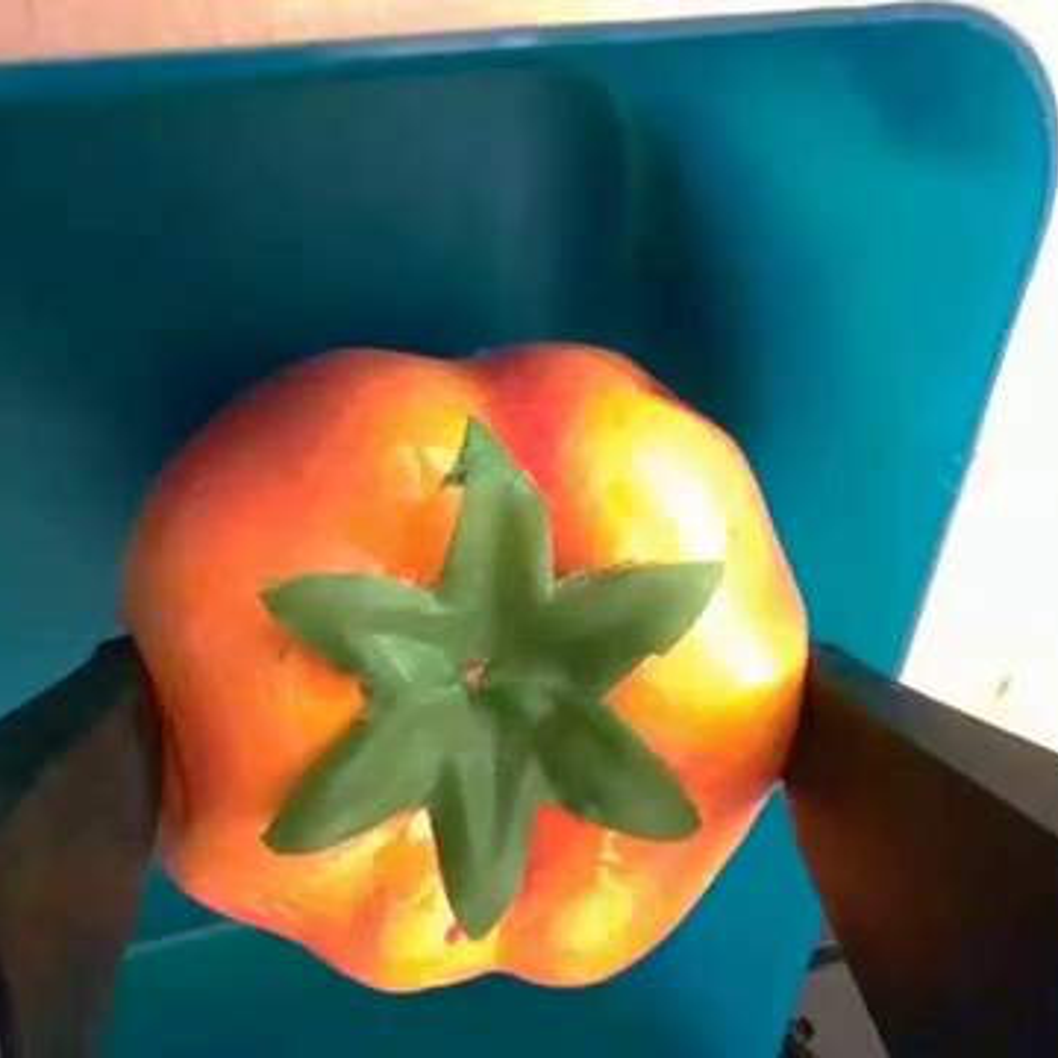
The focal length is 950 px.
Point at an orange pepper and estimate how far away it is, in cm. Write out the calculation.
Location: (465, 615)
Edges: (150, 677), (805, 657)
Span in the image = √((805 − 150)² + (677 − 657)²) = 655 px
Actual span ≈ 6.5 cm
Depth = focal length × actual span / span in the image = 950 × 6.5 / 655 = 9.4 cm
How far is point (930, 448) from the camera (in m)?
0.113
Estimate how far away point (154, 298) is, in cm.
13.7
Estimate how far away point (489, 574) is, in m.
0.089
